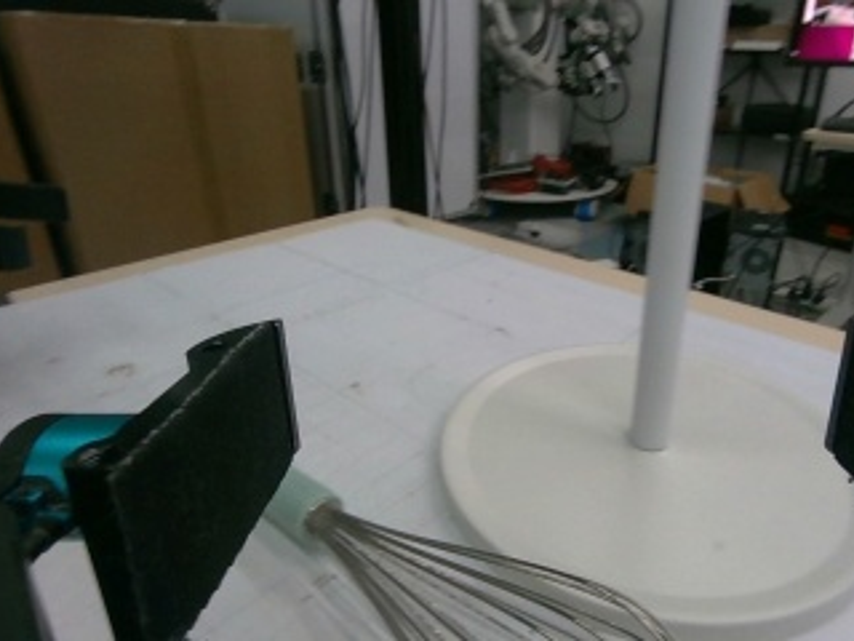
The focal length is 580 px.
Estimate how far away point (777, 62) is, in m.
2.87
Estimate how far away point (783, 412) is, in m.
0.31
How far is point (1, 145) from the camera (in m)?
1.52
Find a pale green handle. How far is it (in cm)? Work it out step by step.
Pixel: (300, 498)
Edge pixels: (283, 529), (317, 485)
Size in the image = sqrt((317 - 283)^2 + (529 - 485)^2) = 56 px
Actual size: about 2.3 cm
Depth = focal length * actual size / size in the image = 580 * 2.3 / 56 = 23.8 cm
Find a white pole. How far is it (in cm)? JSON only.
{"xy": [697, 30], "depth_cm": 20.9}
